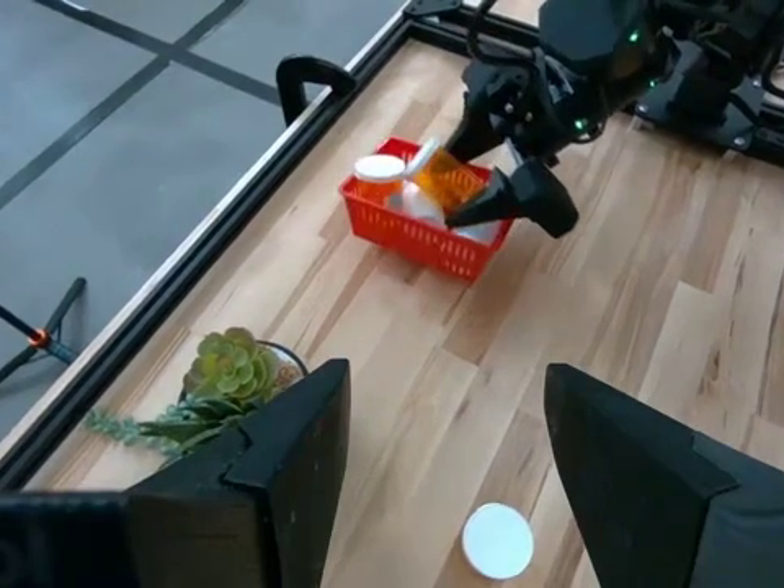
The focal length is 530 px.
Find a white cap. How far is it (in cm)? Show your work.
Location: (495, 533)
Endpoints: (463, 541), (533, 541)
Size in the image = 533 - 463 = 70 px
Physical size ≈ 4.5 cm
Distance from the camera = focal length · physical size / size in the image = 530 · 4.5 / 70 = 34.1 cm
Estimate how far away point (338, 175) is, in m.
0.575
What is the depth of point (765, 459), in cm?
42.8
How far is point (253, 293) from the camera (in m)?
0.502
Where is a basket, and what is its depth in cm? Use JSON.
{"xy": [423, 242], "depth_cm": 48.8}
